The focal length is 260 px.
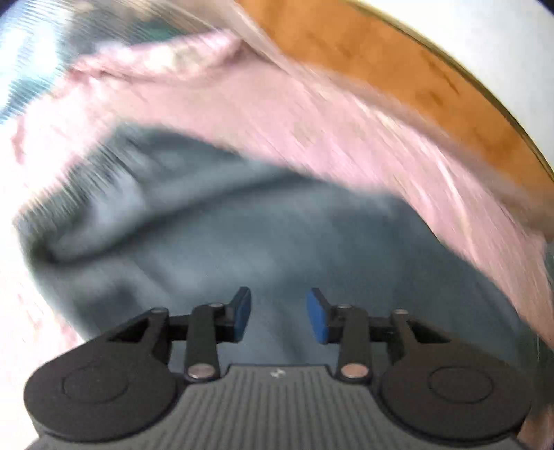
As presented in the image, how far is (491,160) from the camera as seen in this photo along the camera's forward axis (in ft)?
1.639

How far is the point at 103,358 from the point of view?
0.055 metres

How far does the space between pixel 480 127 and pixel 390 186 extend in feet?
1.143

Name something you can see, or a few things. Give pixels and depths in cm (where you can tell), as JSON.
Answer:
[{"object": "grey-blue garment", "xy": [215, 242]}, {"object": "wooden table", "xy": [398, 76], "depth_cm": 42.6}]

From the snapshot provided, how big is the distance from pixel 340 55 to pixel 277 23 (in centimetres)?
14.6

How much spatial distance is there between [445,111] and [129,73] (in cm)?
66.4

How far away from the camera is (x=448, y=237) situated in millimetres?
404

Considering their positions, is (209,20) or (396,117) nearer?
(209,20)

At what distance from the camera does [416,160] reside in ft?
1.645

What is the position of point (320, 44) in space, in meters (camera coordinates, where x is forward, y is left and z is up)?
(0.410, -0.085, 0.390)

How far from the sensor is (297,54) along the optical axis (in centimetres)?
43.7

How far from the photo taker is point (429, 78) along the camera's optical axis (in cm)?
40.6

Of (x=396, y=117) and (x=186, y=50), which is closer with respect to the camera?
(x=186, y=50)

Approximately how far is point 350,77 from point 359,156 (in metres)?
0.197

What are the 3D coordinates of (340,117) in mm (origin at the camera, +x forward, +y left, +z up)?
(483, -127, 247)

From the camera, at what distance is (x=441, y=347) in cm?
6.2

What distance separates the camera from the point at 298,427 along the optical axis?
42 mm

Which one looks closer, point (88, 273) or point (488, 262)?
point (88, 273)
